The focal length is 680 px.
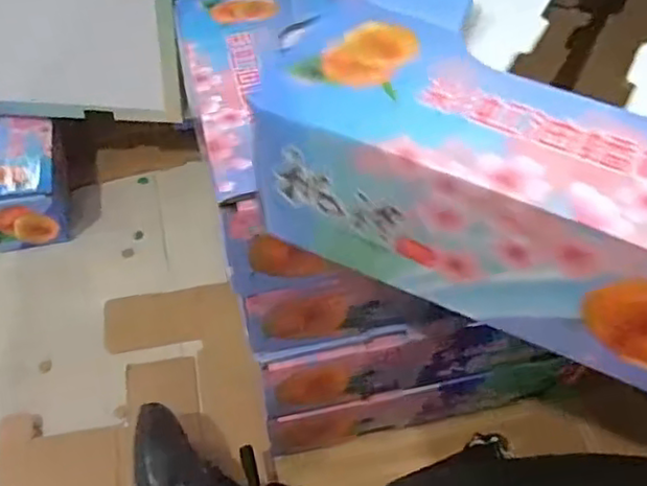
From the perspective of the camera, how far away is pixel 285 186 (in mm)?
333

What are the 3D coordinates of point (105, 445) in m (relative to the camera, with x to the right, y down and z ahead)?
(-0.230, 0.214, 0.706)

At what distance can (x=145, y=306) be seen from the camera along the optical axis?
2.777 ft

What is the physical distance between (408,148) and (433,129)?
0.015 m

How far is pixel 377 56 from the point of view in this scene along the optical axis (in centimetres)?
31.9

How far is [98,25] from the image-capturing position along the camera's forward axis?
3.147 ft

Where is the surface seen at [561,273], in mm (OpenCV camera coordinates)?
(98, 13, 281)

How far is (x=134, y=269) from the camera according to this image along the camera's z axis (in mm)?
897

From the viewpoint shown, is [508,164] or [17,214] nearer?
[508,164]

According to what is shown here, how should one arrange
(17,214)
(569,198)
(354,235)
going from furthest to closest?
(17,214) > (354,235) > (569,198)

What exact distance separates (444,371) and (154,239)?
0.461 m

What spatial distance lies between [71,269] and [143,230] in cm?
11.0

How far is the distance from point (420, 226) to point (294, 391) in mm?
348

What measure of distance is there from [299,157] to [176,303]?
0.590 metres

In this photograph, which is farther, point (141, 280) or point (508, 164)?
point (141, 280)

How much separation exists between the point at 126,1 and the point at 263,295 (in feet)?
2.063

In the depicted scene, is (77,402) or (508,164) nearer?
(508,164)

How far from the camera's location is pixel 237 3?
56.0 cm

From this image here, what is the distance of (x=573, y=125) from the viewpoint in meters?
0.289

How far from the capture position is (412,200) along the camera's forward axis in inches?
11.63

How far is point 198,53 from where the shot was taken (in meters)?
0.515

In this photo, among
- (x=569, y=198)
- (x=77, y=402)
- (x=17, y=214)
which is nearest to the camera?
(x=569, y=198)

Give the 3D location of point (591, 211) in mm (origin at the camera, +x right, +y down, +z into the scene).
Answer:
(100, -12, 259)
